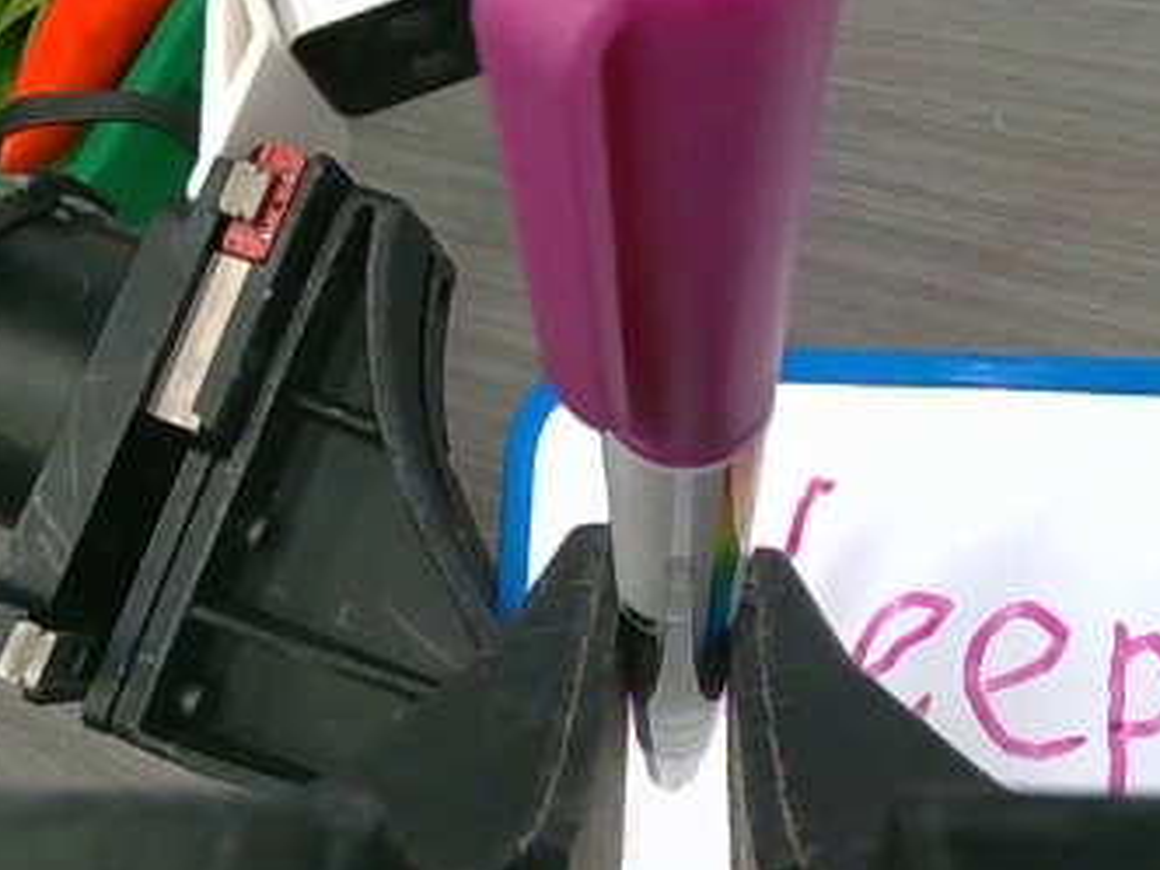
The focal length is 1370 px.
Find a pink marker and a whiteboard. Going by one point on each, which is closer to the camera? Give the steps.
Pink marker: at (655, 1), depth ≈ 4.9 cm
Whiteboard: at (1137, 578), depth ≈ 21.4 cm
Depths: 4.9 < 21.4
Answer: pink marker
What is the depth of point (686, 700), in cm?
13.4
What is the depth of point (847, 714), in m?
0.095
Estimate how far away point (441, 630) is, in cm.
23.0
